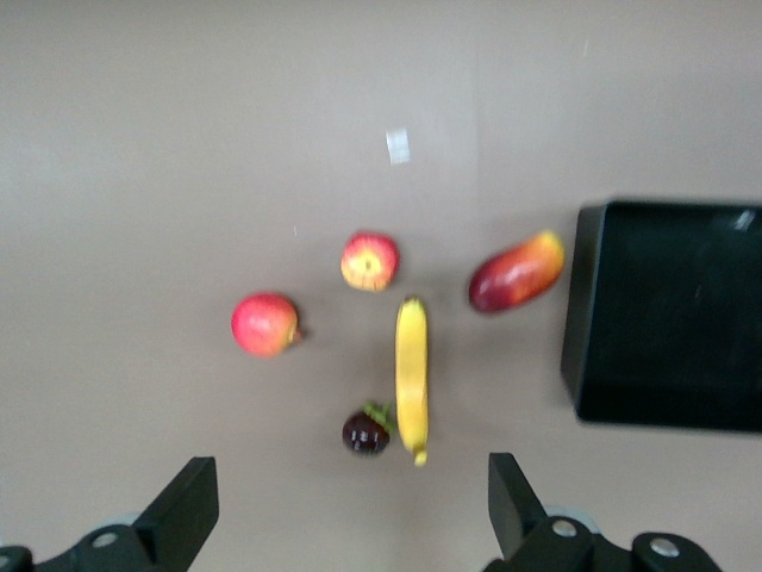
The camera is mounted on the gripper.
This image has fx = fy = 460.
[INFO] measured depth of the banana at (411, 350) (metres): 0.56
[INFO] the apple at (372, 255) measured width (metres): 0.06
[INFO] the banana at (411, 350) breadth (metres): 0.04
